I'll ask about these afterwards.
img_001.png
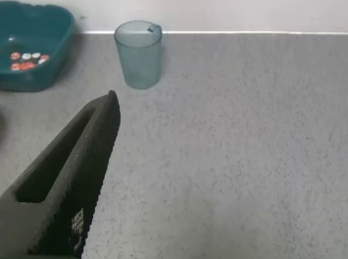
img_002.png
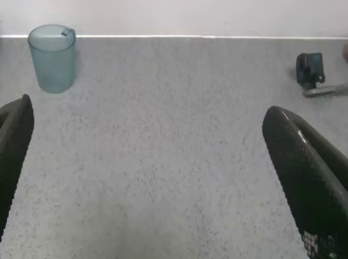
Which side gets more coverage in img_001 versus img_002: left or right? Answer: Left
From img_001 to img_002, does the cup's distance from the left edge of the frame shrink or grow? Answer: Shrink
